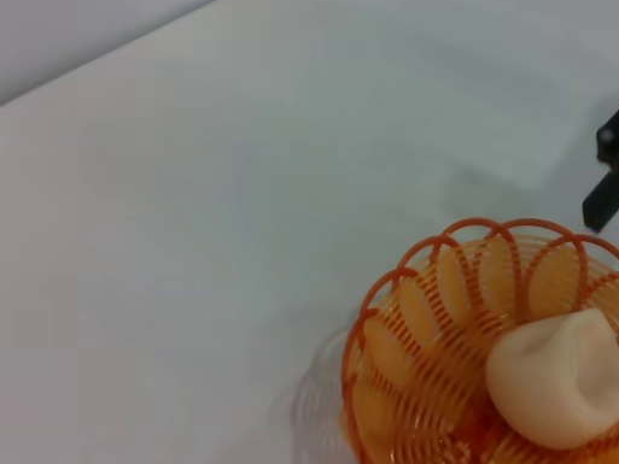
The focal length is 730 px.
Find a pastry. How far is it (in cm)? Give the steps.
Location: (559, 379)
Endpoints: (540, 321), (576, 447)
Span in the image = √((576 - 540)² + (447 - 321)²) = 131 px
Actual span ≈ 5.6 cm
Depth = focal length × actual span / span in the image = 730 × 5.6 / 131 = 31.2 cm
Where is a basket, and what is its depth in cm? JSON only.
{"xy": [410, 403], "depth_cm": 32.1}
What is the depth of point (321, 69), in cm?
51.1
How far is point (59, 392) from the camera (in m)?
0.304
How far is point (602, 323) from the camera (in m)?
0.335
